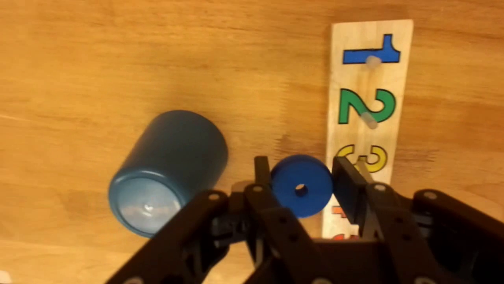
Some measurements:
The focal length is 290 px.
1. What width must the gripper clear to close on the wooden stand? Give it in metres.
0.056 m.
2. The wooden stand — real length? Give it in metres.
0.110 m.
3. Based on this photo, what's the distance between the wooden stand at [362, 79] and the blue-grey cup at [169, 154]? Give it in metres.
0.152 m.
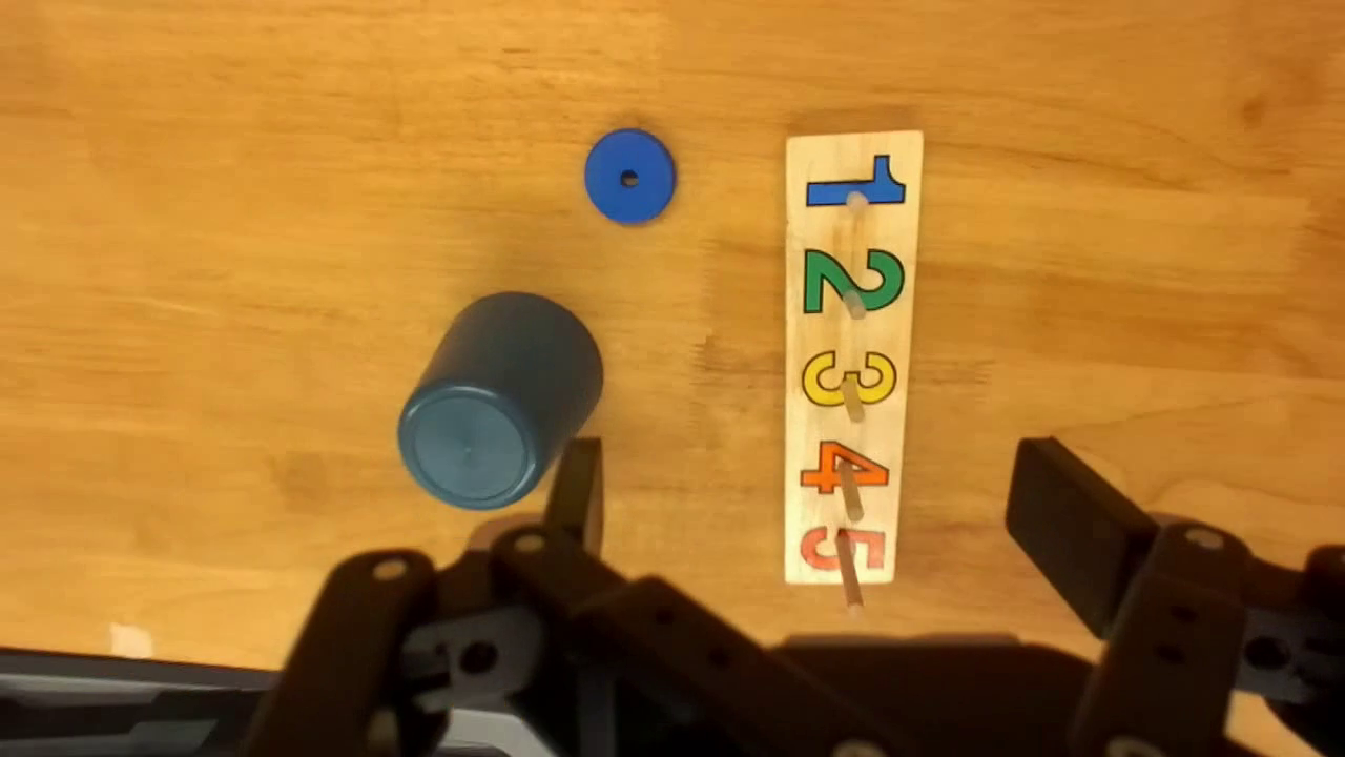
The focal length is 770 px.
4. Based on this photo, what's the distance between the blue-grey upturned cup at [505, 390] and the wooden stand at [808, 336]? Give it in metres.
0.139 m.
